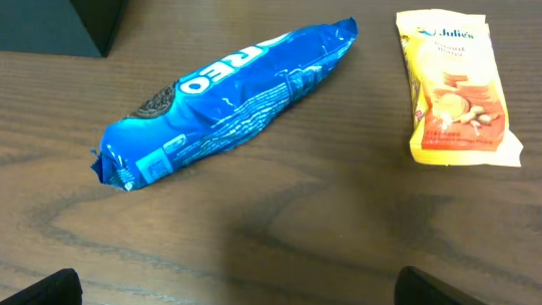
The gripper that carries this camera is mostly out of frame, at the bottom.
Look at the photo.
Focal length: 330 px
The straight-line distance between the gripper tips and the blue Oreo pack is 4.8 inches.
